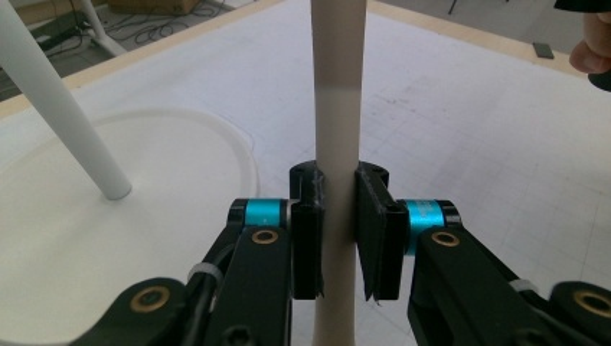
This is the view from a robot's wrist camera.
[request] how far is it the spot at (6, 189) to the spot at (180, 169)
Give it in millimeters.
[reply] 130 mm.
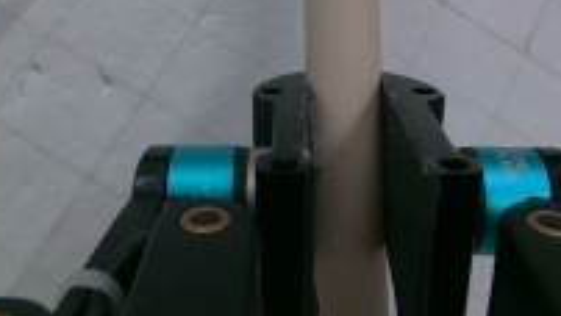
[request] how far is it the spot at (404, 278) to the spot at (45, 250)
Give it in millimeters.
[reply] 70 mm.
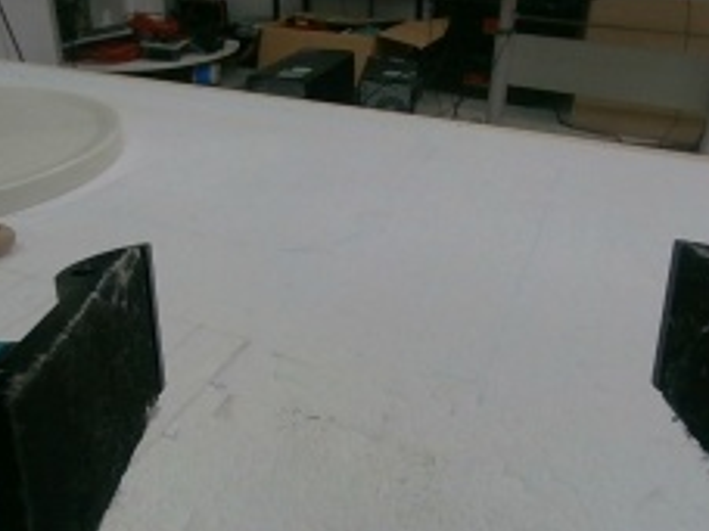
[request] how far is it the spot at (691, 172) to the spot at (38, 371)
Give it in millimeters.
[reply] 377 mm.
